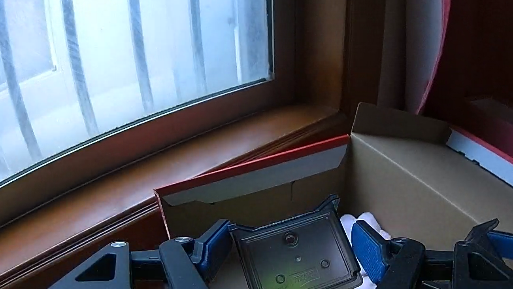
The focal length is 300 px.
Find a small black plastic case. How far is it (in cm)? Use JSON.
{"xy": [299, 260], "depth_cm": 12.9}
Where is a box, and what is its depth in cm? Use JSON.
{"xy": [396, 168], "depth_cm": 30.8}
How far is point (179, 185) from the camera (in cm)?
27.5
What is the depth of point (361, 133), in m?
0.37
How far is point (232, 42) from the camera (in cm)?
48.1
